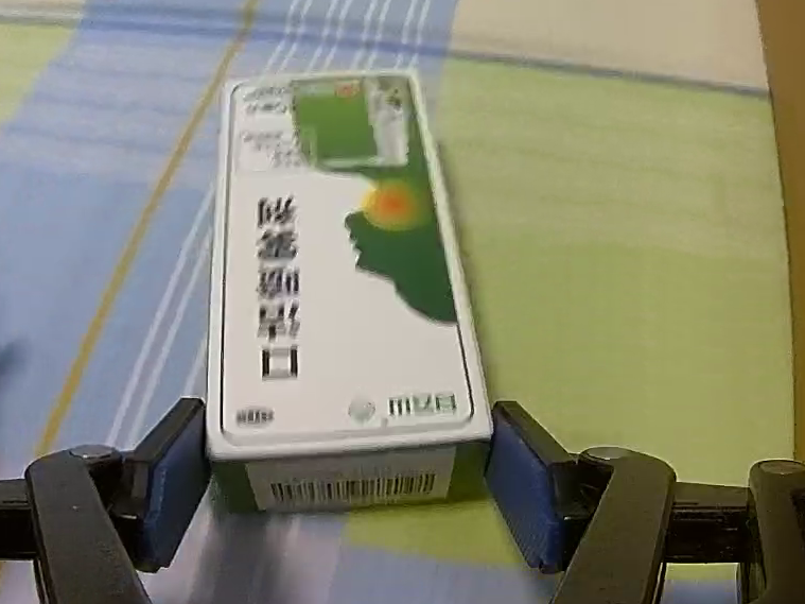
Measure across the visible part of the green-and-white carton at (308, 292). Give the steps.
Real size ≈ 4.9 cm
Endpoints: (211, 297), (464, 284)
Apparent size = sqrt((464 - 211)^2 + (297 - 284)^2) = 253 px
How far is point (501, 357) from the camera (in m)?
0.195
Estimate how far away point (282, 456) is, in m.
0.133
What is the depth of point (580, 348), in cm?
19.5
